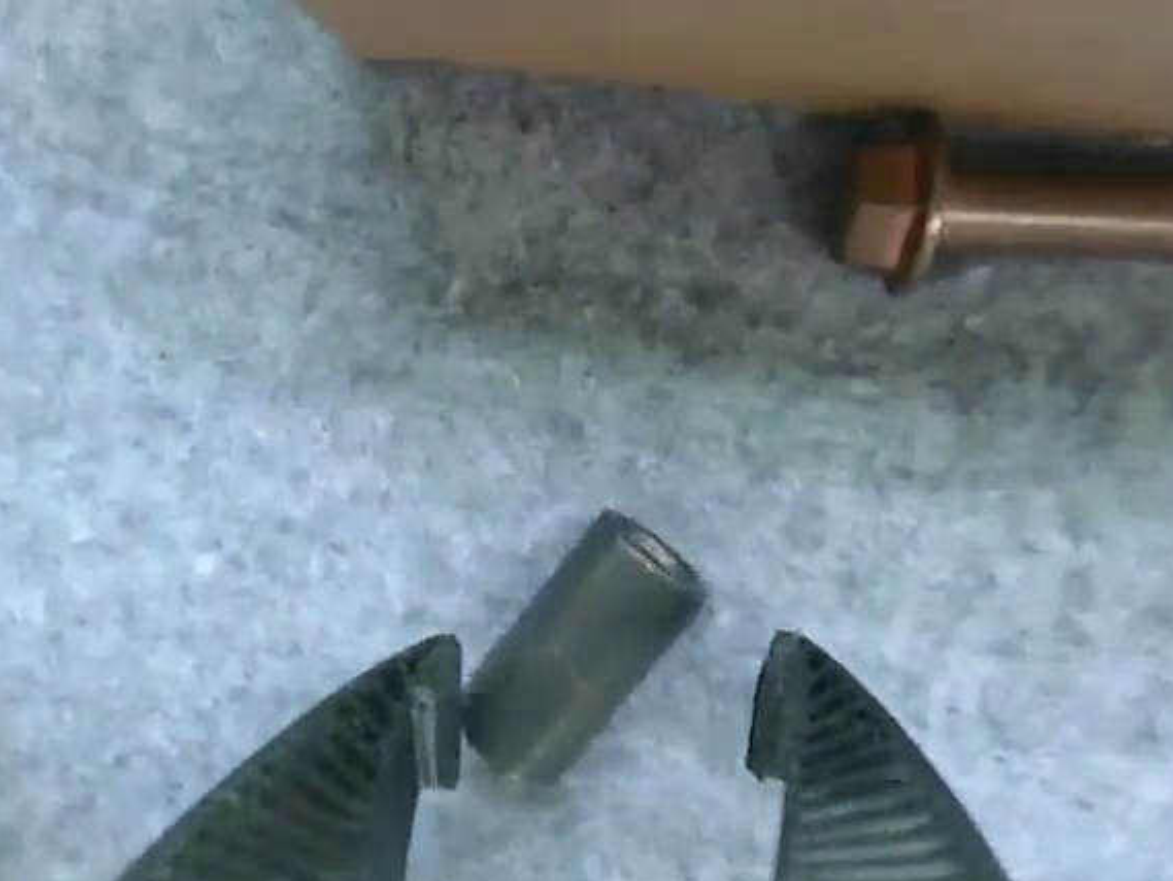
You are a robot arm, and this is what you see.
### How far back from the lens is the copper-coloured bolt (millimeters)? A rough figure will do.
about 118 mm

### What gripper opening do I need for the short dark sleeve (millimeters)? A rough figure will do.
about 19 mm

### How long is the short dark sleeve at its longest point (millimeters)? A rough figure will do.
about 40 mm

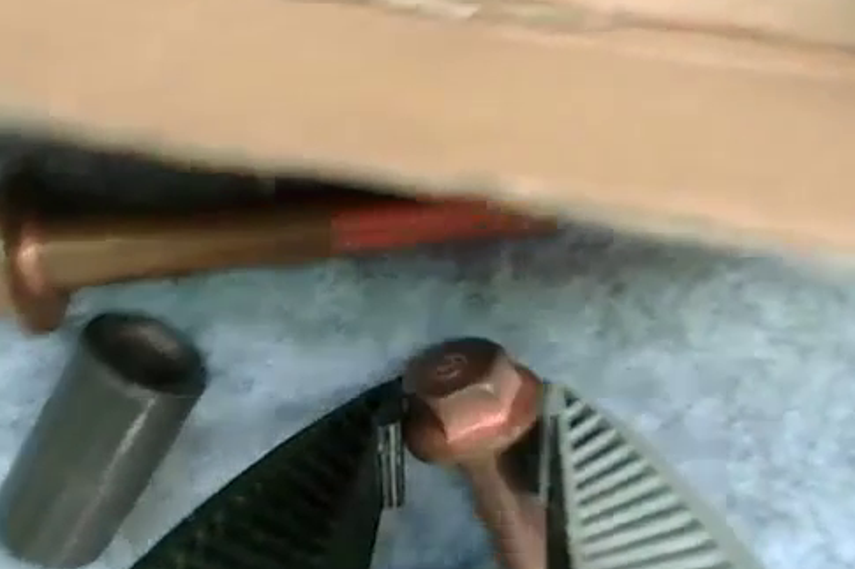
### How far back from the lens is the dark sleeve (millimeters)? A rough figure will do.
about 113 mm

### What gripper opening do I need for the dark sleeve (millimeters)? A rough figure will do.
about 18 mm

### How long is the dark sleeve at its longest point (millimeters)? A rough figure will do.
about 41 mm

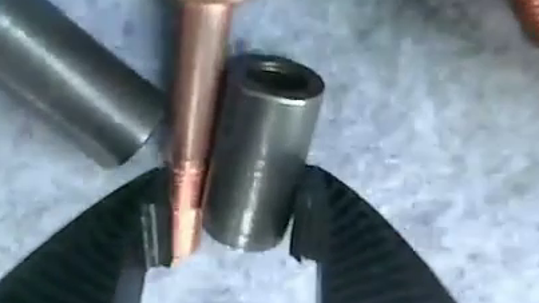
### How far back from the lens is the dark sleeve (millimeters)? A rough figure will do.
about 123 mm

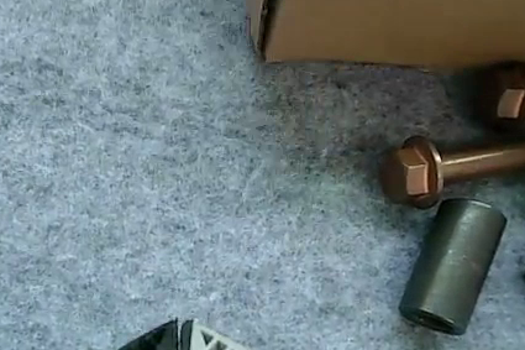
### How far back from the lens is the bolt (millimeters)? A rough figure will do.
about 150 mm

